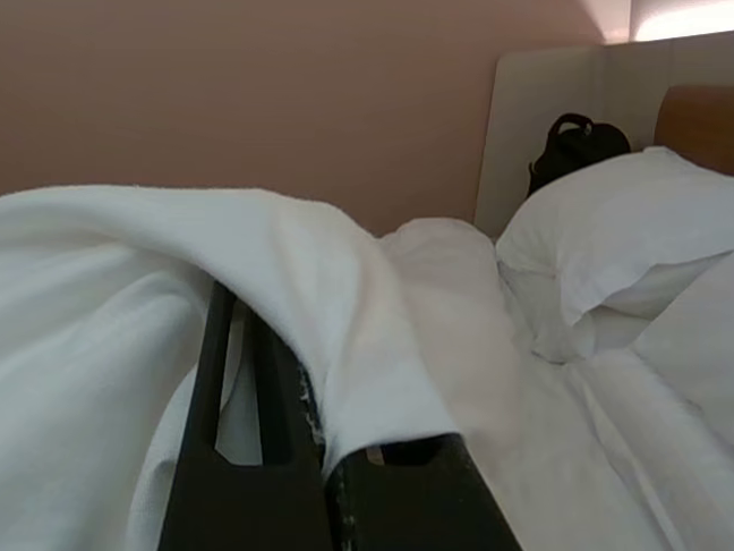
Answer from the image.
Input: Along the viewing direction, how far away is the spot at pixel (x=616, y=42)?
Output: 237 cm
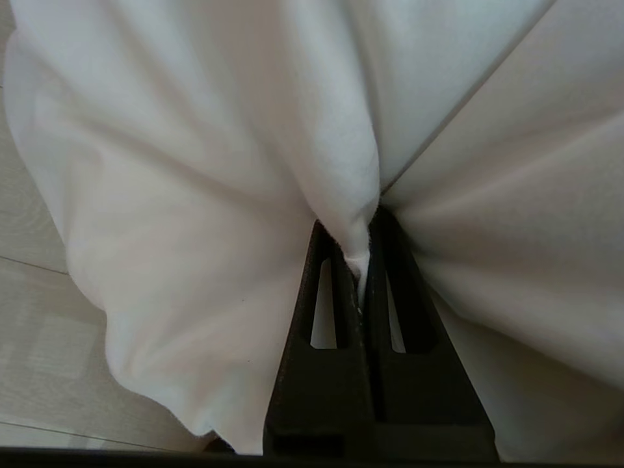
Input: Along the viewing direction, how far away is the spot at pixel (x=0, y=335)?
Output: 53 cm
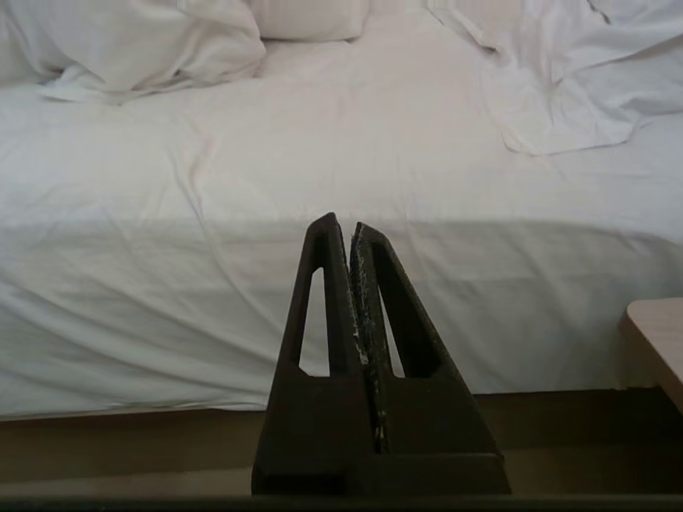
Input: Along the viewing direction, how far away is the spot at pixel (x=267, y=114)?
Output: 50 cm
